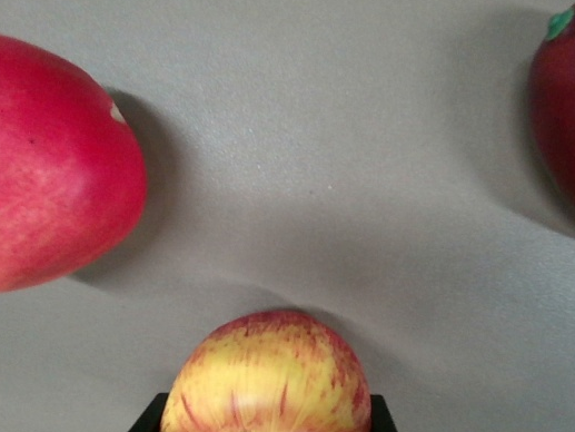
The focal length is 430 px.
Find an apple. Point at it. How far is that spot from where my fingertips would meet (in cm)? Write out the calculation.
Where the fingertips would meet: at (268, 427), depth ≈ 16.4 cm
Apple: at (266, 420), depth ≈ 12.1 cm
Forward = object depth − fingertip depth = 12.1 − 16.4 = -4.3 cm
Right of the fingertips ≈ 0.2 cm
Down from the fingertips ≈ -1.8 cm
Total distance = √(forward² + right² + down²) = √((-4.3)² + 0.2² + (-1.8)²) = 4.7 cm
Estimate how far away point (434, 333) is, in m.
0.177
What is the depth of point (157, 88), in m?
0.170
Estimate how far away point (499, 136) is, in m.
0.163
